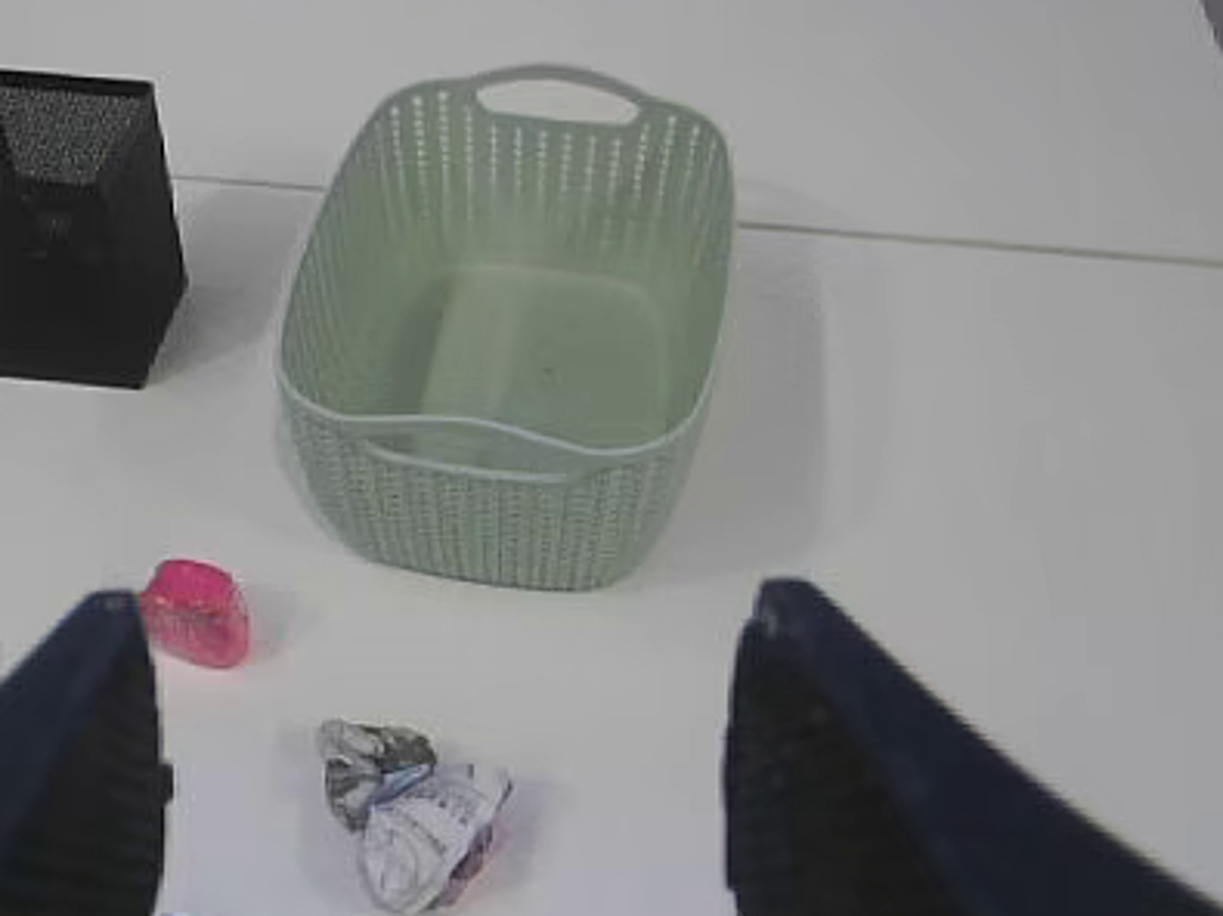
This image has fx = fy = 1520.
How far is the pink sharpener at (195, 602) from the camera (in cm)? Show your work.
Physical size: about 3.6 cm
Edge pixels: (195, 561), (195, 660)
Size in the image = 660 - 561 = 99 px
Distance from the camera = focal length * physical size / size in the image = 1520 * 3.6 / 99 = 55.3 cm
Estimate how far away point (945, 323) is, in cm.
65.7
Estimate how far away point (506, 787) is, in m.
0.471
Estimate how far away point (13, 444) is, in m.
0.614
